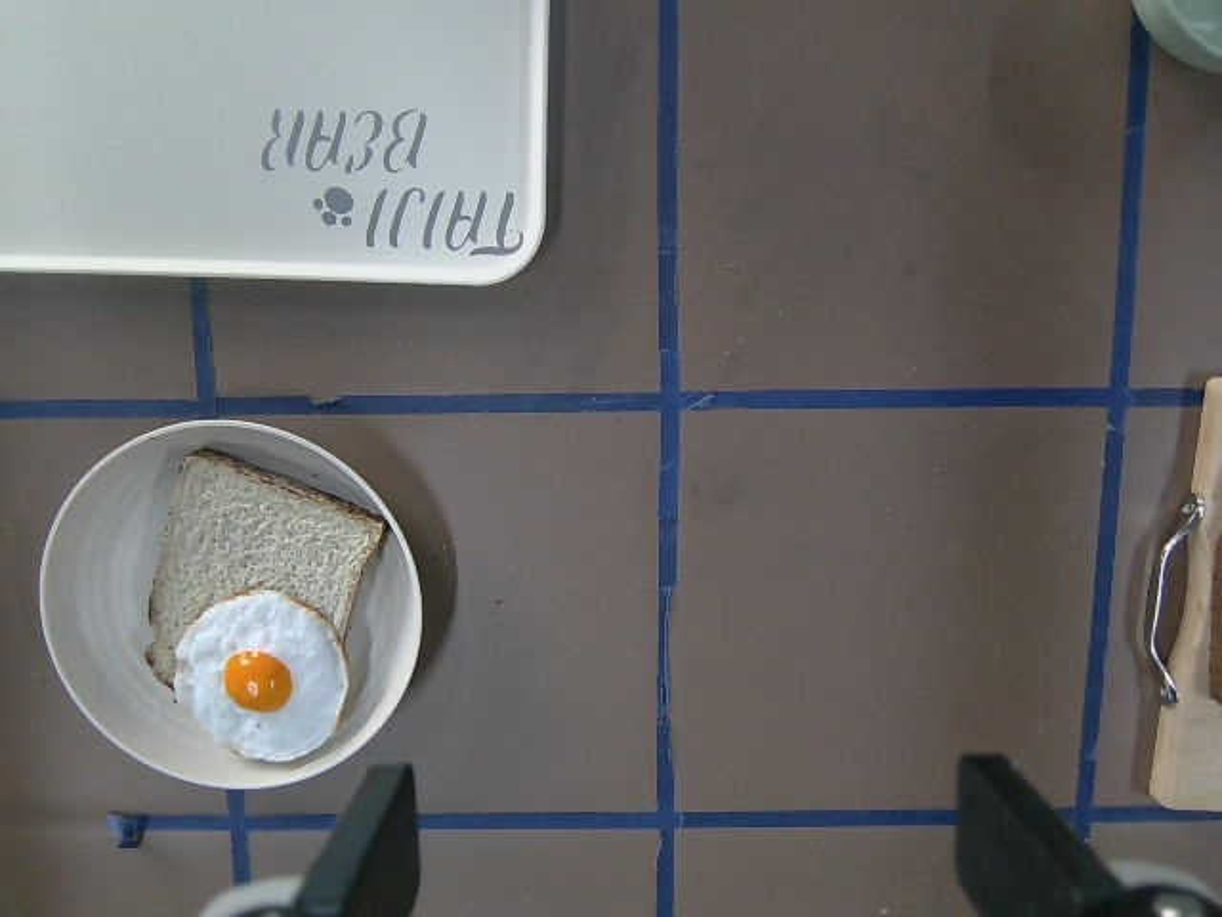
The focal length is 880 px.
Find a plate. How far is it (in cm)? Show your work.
Pixel: (104, 543)
Opposite edges: (41, 604), (421, 604)
Size in the image = 421 - 41 = 380 px
Physical size ≈ 19.7 cm
Depth = focal length · physical size / size in the image = 880 · 19.7 / 380 = 45.6 cm
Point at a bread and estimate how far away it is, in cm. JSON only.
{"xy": [249, 526], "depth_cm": 45.7}
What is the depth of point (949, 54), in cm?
44.1
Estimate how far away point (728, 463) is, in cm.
47.2
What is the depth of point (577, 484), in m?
0.47
